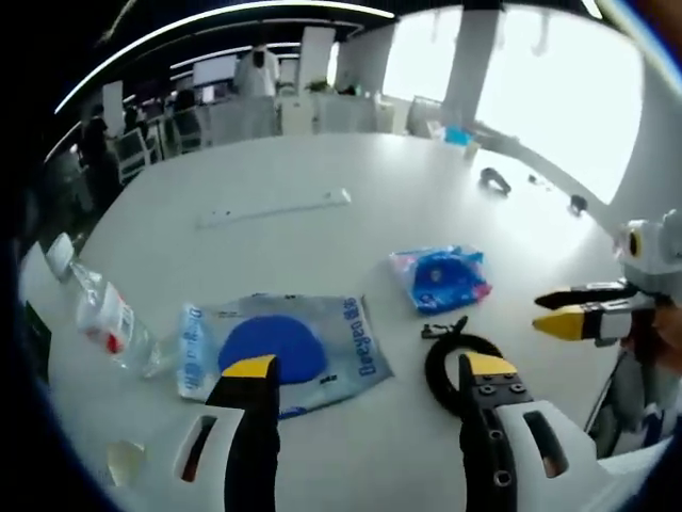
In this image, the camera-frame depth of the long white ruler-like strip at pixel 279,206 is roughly 393mm.
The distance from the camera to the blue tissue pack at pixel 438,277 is 292mm.
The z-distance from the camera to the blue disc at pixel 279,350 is 199mm.
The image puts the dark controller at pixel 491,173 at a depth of 667mm.
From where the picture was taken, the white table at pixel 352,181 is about 498mm away.
